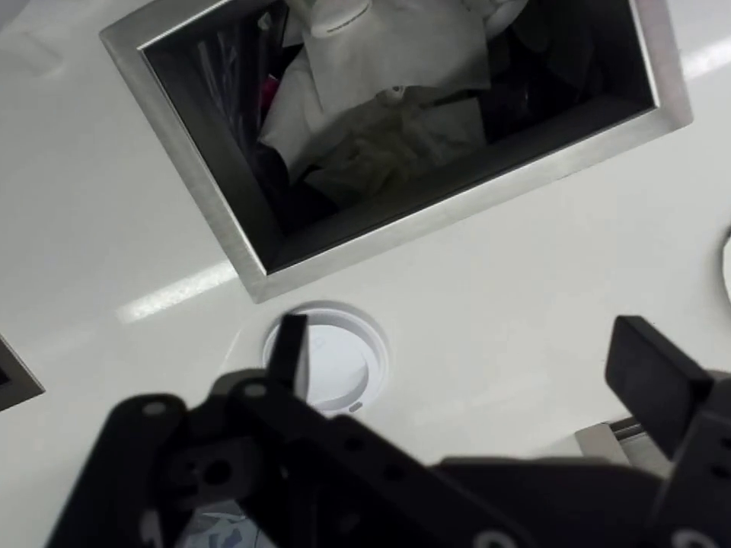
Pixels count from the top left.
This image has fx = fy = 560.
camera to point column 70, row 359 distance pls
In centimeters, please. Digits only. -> 40.2
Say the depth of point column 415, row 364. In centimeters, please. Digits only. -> 39.3
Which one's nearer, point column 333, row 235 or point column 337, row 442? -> point column 337, row 442
